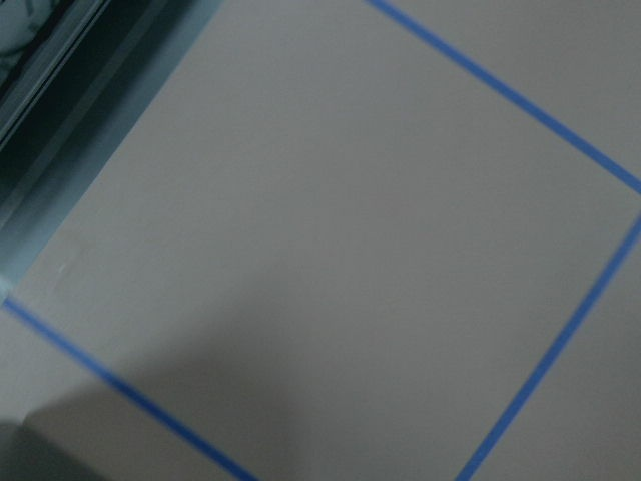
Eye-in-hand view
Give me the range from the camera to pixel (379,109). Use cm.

39

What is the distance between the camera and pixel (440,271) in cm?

39

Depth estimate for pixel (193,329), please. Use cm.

39

